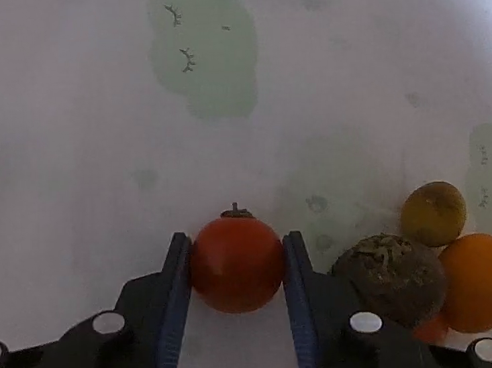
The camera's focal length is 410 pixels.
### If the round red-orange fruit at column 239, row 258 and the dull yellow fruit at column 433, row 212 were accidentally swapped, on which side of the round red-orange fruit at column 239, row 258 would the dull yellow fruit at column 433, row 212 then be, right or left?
left

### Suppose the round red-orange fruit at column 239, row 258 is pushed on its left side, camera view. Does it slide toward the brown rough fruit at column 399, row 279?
yes

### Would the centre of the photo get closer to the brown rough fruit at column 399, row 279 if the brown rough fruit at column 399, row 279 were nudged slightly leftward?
yes

